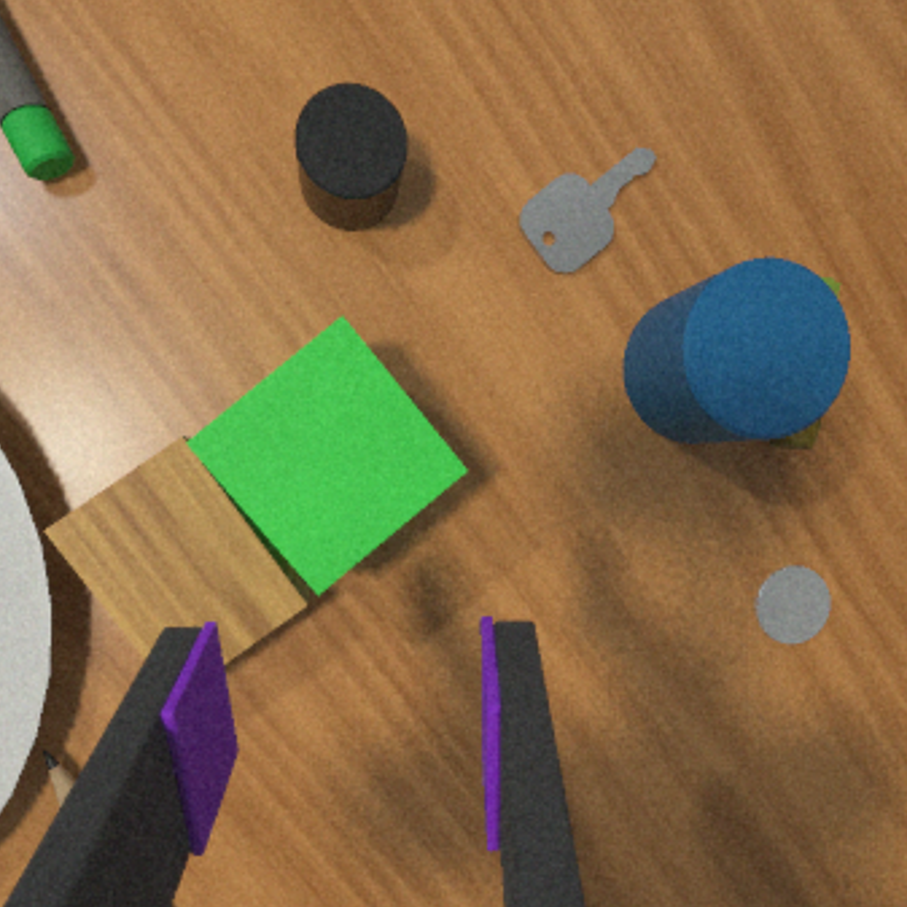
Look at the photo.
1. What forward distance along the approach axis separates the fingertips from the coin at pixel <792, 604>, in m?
0.121 m.
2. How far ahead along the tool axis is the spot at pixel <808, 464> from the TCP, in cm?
13.9 cm.
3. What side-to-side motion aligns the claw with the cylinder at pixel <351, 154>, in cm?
Left 1.0 cm.
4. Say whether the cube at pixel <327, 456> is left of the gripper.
Yes.
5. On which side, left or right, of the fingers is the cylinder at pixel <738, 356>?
Right.
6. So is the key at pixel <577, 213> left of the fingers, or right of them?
Right.
